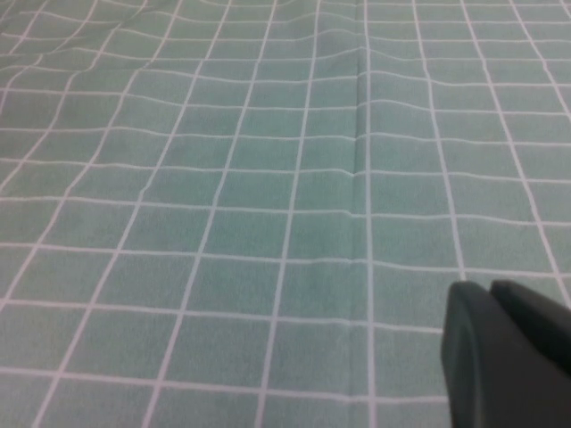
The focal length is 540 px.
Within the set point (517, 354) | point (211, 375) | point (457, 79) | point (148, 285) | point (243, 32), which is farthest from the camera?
point (243, 32)

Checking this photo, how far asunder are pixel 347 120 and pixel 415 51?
0.397ft

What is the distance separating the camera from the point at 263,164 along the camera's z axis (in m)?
0.363

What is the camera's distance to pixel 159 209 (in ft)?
1.102

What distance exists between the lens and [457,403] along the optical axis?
7.2 cm

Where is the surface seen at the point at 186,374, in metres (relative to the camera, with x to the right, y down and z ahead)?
(-0.043, 0.072, 0.251)

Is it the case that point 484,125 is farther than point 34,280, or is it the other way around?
point 484,125

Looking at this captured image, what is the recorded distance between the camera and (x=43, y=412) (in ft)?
0.792

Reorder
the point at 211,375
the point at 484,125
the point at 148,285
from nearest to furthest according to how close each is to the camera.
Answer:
the point at 211,375
the point at 148,285
the point at 484,125

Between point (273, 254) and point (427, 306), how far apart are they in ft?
0.286

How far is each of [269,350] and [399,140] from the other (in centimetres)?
18.7

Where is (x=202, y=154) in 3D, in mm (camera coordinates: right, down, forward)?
(-52, -46, 375)

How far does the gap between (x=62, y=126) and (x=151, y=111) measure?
2.61 inches

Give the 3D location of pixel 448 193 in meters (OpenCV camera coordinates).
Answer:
(0.104, -0.016, 0.331)

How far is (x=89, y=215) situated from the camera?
335mm

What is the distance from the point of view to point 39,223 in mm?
331

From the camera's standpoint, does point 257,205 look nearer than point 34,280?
No

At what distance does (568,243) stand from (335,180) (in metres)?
0.137

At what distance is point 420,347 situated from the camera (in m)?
0.254

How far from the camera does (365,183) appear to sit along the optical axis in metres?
0.342

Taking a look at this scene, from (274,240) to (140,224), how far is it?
83mm

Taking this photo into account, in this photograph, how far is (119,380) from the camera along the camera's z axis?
9.87 inches
